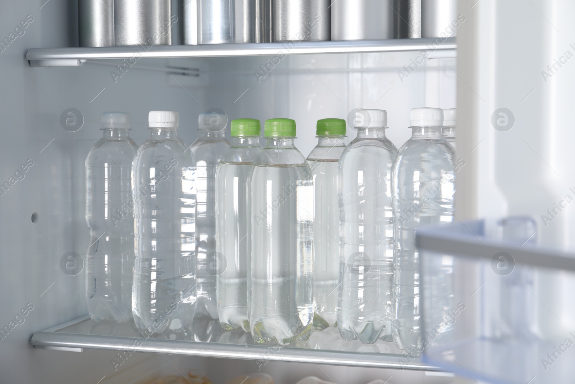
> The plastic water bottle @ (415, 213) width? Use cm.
5.3 cm
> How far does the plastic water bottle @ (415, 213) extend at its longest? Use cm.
21.5 cm
